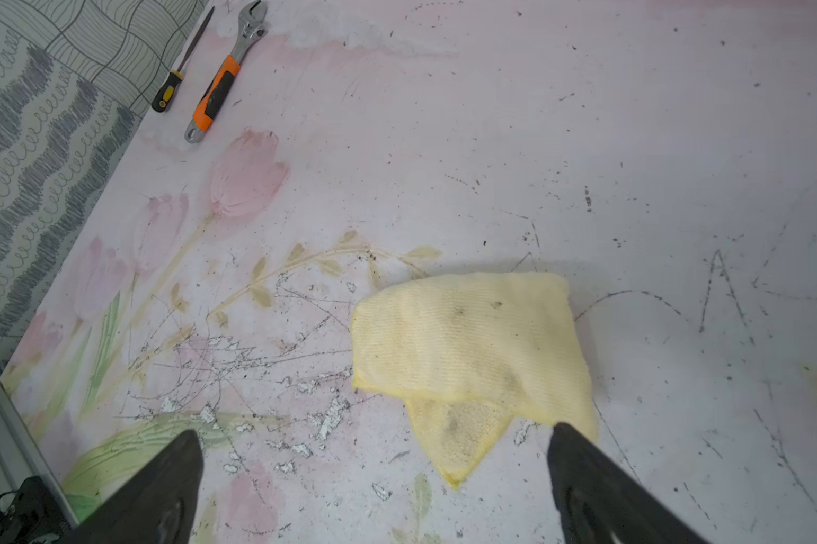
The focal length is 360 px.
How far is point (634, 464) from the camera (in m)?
0.208
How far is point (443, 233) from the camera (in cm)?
29.5
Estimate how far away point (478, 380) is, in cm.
21.3
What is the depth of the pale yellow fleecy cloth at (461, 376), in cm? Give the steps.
True size ≈ 12.3 cm
Edge pixels: (387, 394), (579, 348)
Size in the image = √((579 - 387)² + (394 - 348)²) = 197 px
Depth = focal length · true size / size in the image = 360 · 12.3 / 197 = 22.5 cm
